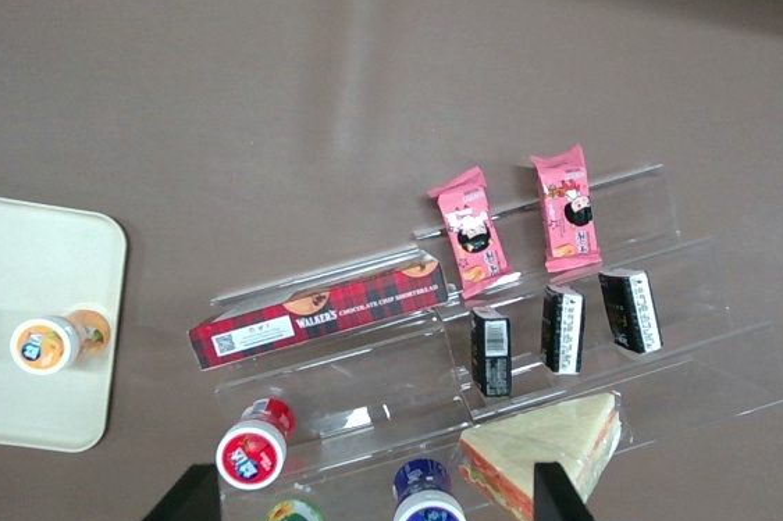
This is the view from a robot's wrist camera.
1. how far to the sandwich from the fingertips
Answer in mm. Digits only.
315
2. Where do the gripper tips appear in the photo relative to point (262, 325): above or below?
below
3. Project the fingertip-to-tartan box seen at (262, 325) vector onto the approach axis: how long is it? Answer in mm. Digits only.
336
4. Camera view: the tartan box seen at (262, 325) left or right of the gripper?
left
